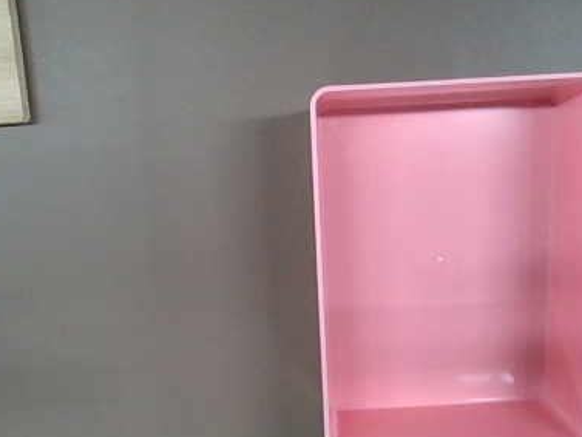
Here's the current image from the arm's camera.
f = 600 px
**I'd like to know the distance between the spot at 193,3 and the spot at 533,153. In cm, please. A rough figure will do. Digits only.**
34

**How much distance lies between the spot at 110,321 and the spot at 145,150, point to point? In cm, please. A rough figure will do. Digits only.**
17

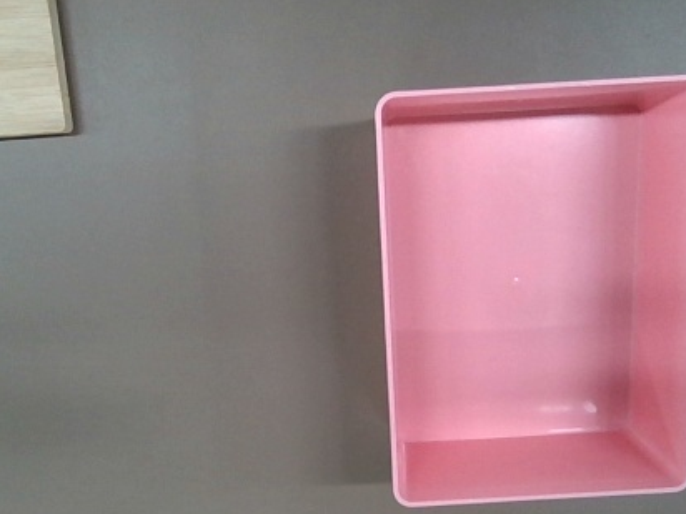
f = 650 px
**I'd like to know the distance between the spot at 516,273 and the spot at 578,416. In cm, please. A rough figure will do. Digits only.**
15

**How much distance lies between the spot at 228,333 and the spot at 248,133, point to point? In cm, please. A rough figure will do. Digits only.**
18

